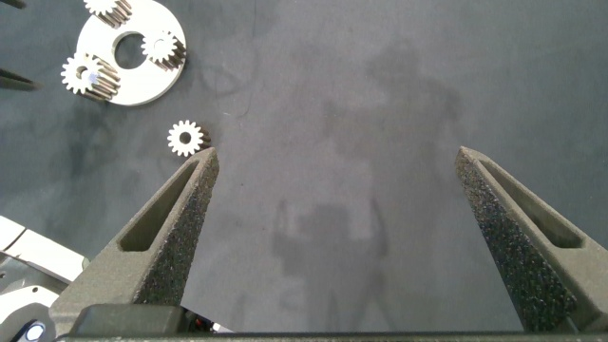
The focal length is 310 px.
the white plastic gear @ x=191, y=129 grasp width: 40 millimeters
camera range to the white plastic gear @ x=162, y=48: 357 millimeters
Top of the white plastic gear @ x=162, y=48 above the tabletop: 33 millimeters
